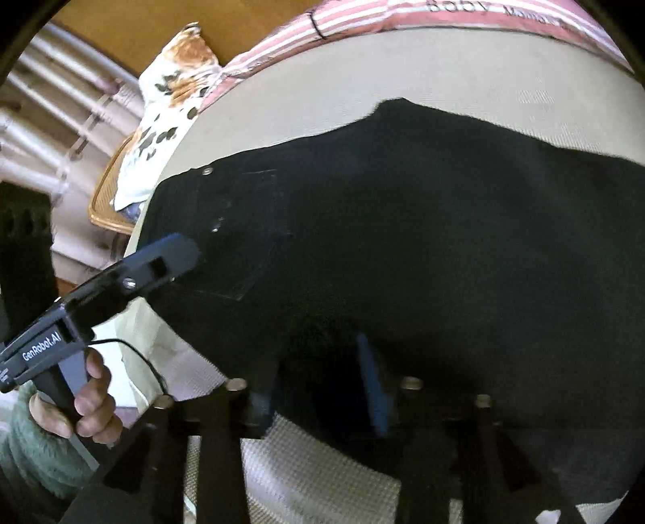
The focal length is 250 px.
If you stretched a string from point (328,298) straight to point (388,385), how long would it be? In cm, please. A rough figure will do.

6 centimeters

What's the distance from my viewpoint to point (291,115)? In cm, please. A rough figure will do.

24 centimeters

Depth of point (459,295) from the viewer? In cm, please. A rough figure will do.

10 centimeters

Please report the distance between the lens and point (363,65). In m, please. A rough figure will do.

0.21 meters

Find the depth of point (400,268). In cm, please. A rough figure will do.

12 centimeters

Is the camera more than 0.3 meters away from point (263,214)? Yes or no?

No

